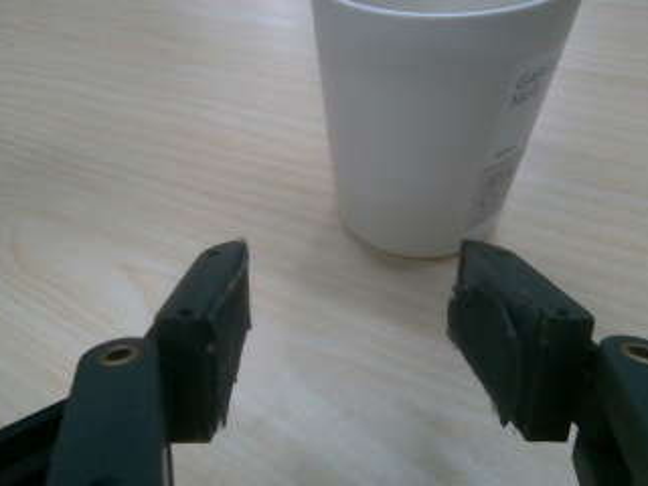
Input: Is the camera closer to the point at (x=71, y=369) than to the cup seen at (x=436, y=112)?
Output: no
Input: Looking at this photo, what's the depth of the point at (x=207, y=45)? (Unit: inches) A rough figure will do. Leave out the unit.
Output: 12
Input: For this image, determine the depth of the point at (x=636, y=331). (Unit: inches) A rough figure will do. Leave out the unit.
Output: 6
Input: How much distance separates the camera from the point at (x=395, y=23)? (Unit: inches) A rough figure will do. Leave out the unit.
Output: 4
Input: Let me know the depth of the point at (x=37, y=395). (Unit: inches) A rough figure will do. Leave out the unit.
Output: 6
Input: Along the viewing direction, how far away is the point at (x=414, y=169)? (Unit: inches) A rough figure will do. Leave out the unit.
Output: 5
